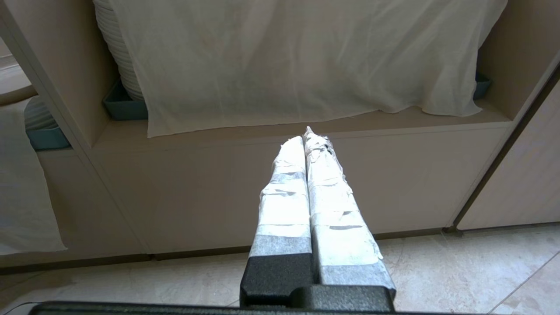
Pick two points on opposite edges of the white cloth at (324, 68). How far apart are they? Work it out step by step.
Physical span ≈ 62.1 cm
Endpoints: (134, 68), (475, 68)
Span in the image = 475 − 134 = 341 px
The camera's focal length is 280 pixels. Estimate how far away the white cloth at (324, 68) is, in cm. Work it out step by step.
Depth = focal length × physical span / span in the image = 280 × 62.1 / 341 = 51.0 cm
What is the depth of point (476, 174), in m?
0.627
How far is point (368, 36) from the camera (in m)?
0.497
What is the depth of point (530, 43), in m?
0.491
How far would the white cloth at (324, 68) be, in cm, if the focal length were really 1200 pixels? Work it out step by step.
Depth = focal length × physical span / span in the image = 1200 × 62.1 / 341 = 218.5 cm
